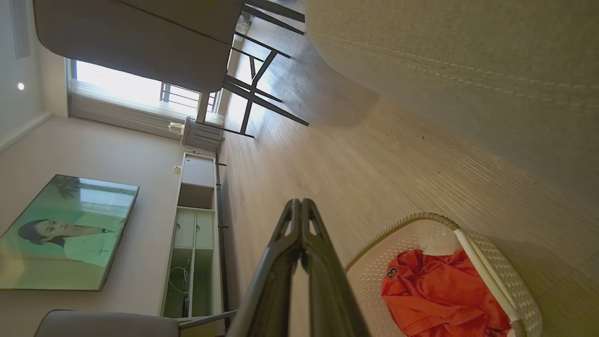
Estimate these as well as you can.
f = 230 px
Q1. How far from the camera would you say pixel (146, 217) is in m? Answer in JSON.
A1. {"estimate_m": 2.34}

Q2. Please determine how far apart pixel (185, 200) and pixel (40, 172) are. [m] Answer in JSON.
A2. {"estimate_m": 1.56}

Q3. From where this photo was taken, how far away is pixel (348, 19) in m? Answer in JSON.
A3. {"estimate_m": 0.27}

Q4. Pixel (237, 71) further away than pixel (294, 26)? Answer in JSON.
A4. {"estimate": true}

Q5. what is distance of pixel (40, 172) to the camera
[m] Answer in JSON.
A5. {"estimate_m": 2.32}

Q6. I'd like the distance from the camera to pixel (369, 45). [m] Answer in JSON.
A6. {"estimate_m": 0.24}

